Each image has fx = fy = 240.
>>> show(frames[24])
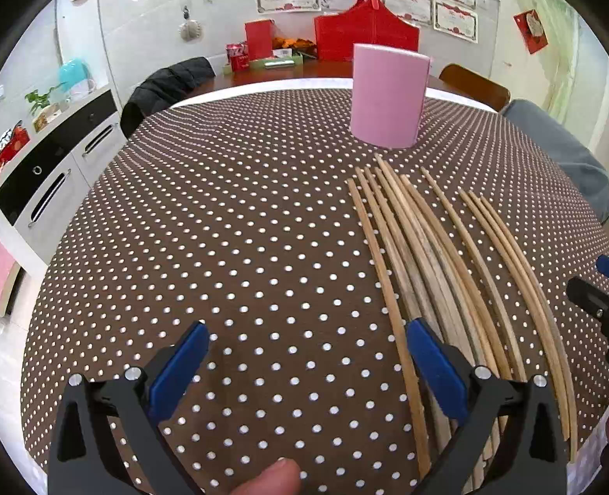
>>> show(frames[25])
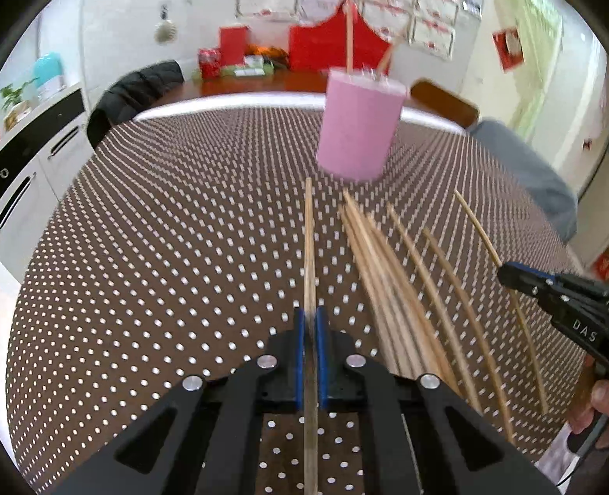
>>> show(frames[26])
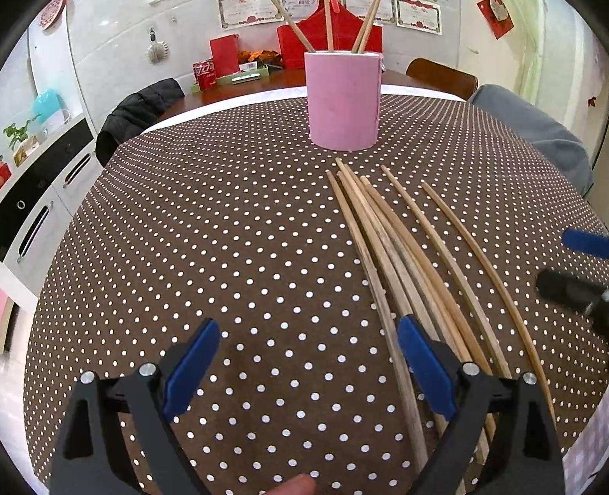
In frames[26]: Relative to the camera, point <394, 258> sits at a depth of 14.4 centimetres.
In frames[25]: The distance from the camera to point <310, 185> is 23.6 centimetres.
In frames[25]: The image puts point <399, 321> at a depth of 15.3 centimetres.
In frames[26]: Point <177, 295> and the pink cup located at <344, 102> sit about 22.2 centimetres from each other.
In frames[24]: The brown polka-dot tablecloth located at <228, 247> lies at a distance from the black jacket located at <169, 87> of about 69.0 centimetres.
